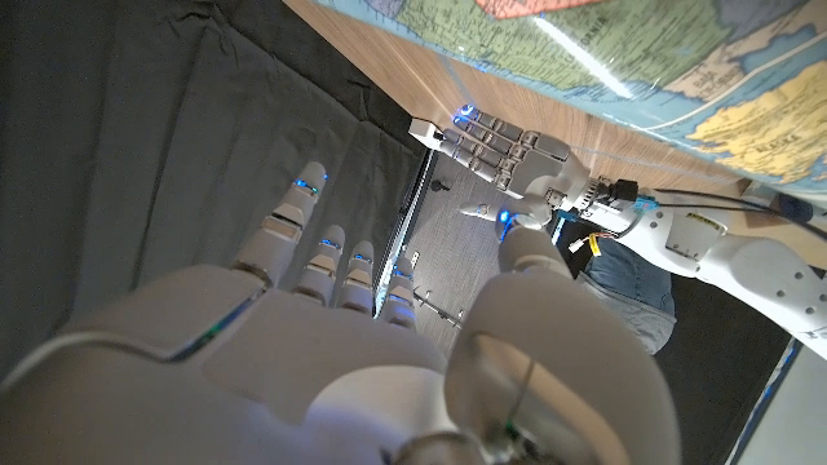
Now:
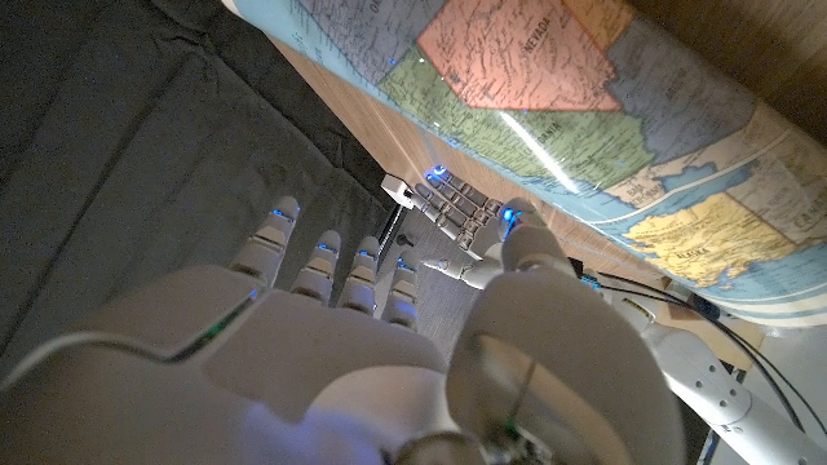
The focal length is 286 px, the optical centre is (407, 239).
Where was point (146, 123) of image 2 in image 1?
[182, 110]
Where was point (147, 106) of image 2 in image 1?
[180, 93]
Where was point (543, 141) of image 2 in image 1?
[587, 42]
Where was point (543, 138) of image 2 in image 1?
[587, 39]
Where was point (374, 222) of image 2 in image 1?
[406, 171]
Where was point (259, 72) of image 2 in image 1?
[271, 34]
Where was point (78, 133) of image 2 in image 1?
[130, 132]
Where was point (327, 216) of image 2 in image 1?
[360, 172]
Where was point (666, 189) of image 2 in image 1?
[745, 70]
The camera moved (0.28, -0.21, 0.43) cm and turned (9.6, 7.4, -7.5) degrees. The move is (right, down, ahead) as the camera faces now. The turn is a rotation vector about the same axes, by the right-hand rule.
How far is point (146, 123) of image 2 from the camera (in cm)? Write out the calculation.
Match in image 1: (182, 110)
Lens distortion: small, but non-square pixels can throw off triangulation
Estimated depth ≈ 49.9 cm
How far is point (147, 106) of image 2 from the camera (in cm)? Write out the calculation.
Match in image 1: (180, 93)
Lens distortion: small, but non-square pixels can throw off triangulation
Estimated depth ≈ 49.0 cm
